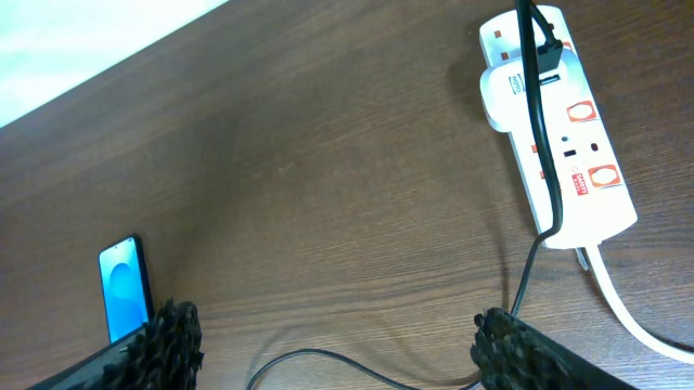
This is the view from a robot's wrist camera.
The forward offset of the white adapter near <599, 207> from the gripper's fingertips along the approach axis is 16.5 cm.
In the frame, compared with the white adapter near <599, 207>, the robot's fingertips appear lower.
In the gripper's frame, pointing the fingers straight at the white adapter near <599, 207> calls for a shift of 19.2 cm right and 4.8 cm down.
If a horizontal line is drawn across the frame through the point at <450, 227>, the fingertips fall below it.
